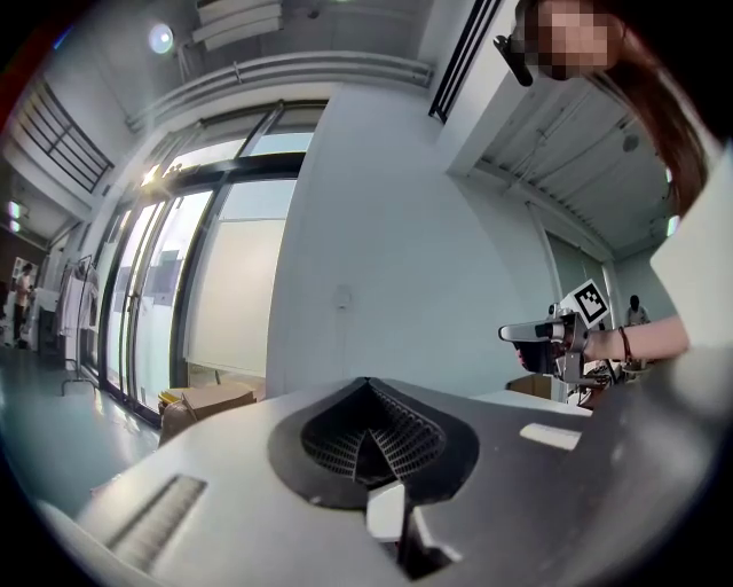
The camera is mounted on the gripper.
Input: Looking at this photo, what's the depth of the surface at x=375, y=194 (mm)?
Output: 1100 millimetres.
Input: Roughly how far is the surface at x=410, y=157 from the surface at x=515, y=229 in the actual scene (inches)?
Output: 45.3 inches.
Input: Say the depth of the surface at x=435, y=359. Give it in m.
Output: 0.878 metres.
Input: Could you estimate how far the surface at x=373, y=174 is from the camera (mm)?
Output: 1147 millimetres.
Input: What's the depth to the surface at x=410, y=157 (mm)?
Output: 1256 millimetres.
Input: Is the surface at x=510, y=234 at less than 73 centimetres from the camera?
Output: No.
